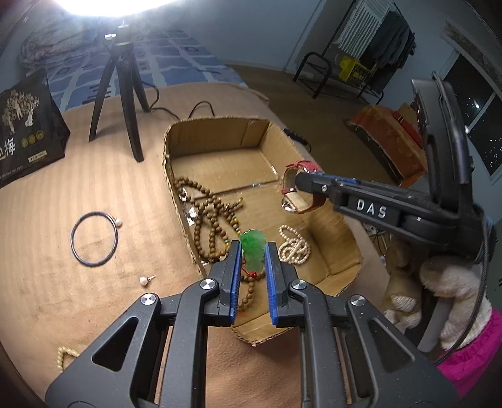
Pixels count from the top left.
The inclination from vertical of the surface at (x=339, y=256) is 4 deg.
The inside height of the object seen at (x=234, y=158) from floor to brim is 6 cm.
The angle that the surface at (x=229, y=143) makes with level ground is 79 deg.
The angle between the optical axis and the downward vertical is 37 deg.
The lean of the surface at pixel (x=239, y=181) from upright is 89 deg.
